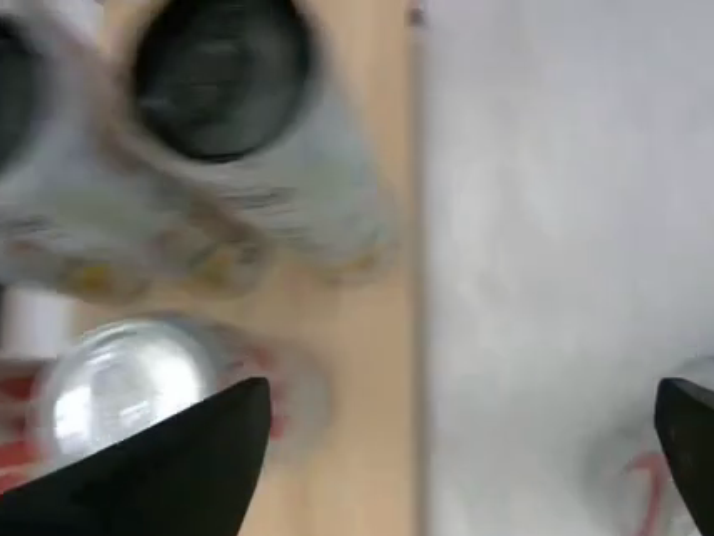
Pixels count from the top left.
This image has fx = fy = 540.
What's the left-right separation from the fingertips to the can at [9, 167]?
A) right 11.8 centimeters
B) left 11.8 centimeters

B)

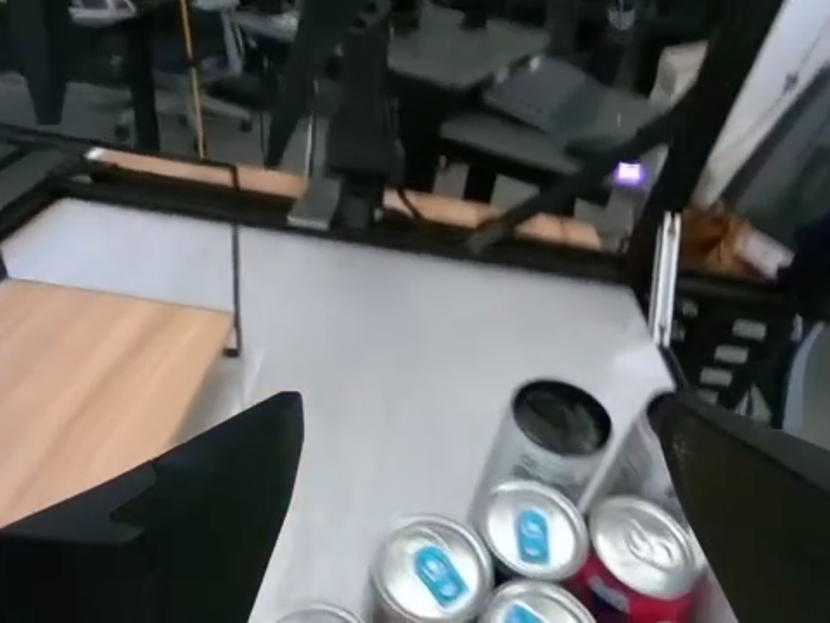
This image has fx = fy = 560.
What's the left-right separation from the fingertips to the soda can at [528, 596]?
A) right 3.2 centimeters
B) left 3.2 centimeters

A)

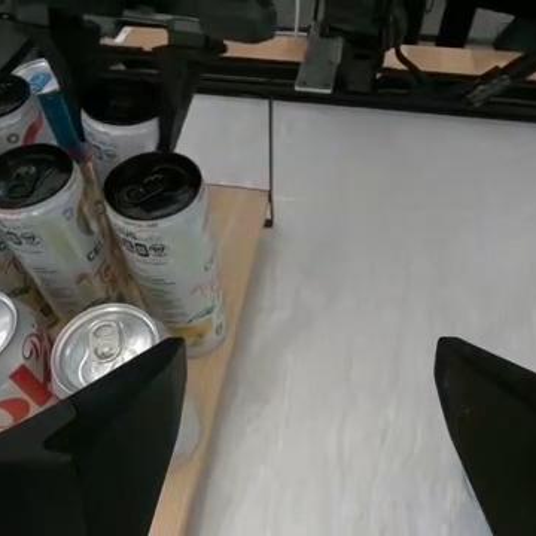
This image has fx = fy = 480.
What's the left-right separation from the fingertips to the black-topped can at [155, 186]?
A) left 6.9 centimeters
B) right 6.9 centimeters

A)

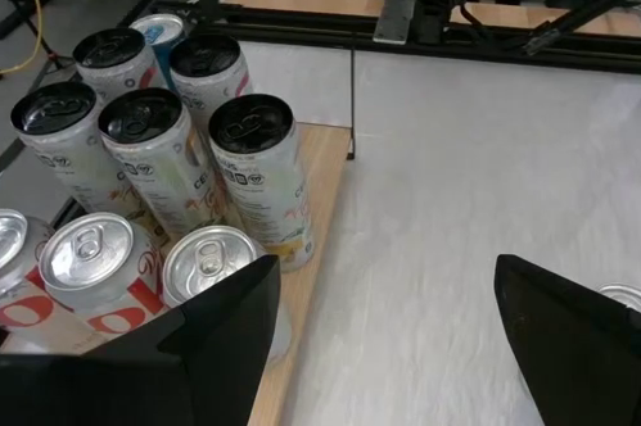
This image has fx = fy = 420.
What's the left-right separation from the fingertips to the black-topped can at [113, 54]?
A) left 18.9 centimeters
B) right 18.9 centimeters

A)

